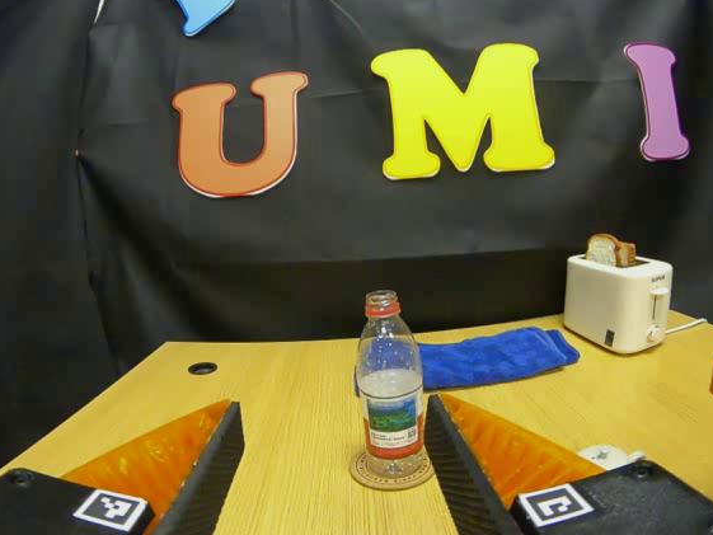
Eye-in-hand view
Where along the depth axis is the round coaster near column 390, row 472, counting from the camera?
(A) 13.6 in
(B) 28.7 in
A
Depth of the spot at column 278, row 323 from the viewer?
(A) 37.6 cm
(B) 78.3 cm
B
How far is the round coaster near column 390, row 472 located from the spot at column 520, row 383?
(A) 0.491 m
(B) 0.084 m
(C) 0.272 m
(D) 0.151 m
C
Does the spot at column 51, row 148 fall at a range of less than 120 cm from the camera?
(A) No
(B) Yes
B
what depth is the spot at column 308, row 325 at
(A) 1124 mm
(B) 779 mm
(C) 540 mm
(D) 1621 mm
B
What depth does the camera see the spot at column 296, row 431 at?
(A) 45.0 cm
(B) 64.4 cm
A
